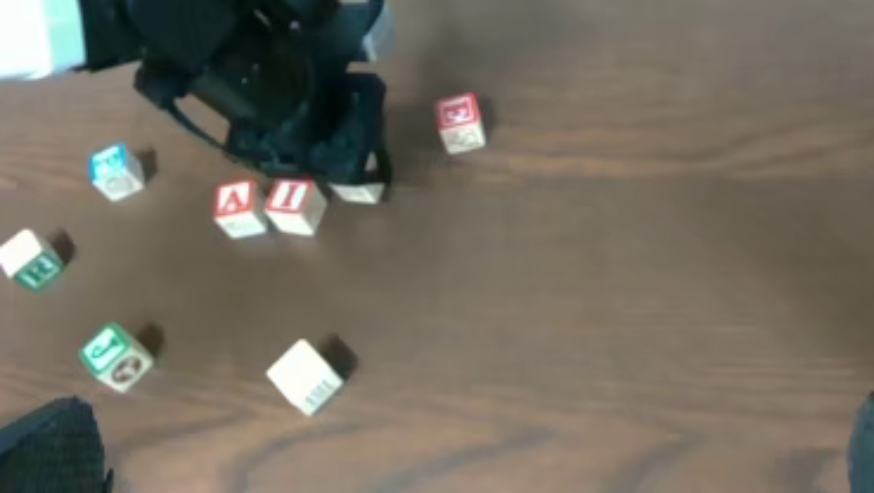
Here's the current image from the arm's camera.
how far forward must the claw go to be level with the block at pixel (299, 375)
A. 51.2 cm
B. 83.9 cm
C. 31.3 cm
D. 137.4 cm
C
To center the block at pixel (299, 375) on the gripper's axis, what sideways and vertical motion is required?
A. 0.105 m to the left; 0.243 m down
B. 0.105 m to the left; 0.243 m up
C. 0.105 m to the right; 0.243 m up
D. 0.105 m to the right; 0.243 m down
A
